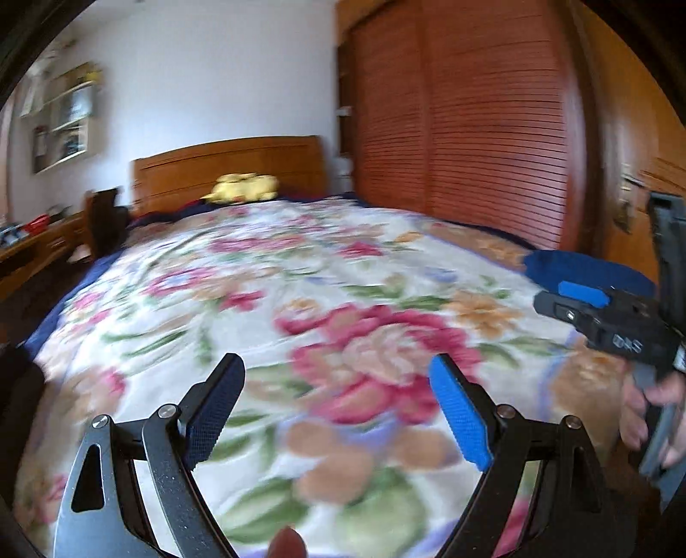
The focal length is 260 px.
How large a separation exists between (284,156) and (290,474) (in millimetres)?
1896

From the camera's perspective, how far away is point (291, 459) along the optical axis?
0.670 feet

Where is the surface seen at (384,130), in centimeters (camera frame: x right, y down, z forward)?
(26.8, -86.6, 125.0)

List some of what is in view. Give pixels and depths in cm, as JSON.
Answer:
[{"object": "yellow plush toy", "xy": [242, 188], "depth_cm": 145.4}, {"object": "wooden headboard", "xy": [227, 165], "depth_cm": 154.4}, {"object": "floral blanket", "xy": [301, 309], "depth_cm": 46.2}]

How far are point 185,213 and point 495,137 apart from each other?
1583mm

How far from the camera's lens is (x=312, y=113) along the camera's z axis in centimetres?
171.6

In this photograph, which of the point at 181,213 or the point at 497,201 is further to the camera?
the point at 181,213

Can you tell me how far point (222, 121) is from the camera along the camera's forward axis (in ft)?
4.83

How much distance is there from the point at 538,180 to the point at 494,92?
1.186 feet

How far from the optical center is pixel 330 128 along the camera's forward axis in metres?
1.82

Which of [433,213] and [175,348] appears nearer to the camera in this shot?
[175,348]

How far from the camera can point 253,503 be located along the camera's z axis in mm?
159

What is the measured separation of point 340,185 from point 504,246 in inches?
63.73

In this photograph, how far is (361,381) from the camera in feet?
0.98

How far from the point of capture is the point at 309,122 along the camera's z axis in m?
1.74

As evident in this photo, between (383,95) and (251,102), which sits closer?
(383,95)

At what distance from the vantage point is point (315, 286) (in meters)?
0.55

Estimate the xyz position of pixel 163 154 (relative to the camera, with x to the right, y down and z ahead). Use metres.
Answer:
(-1.168, -0.904, 1.335)
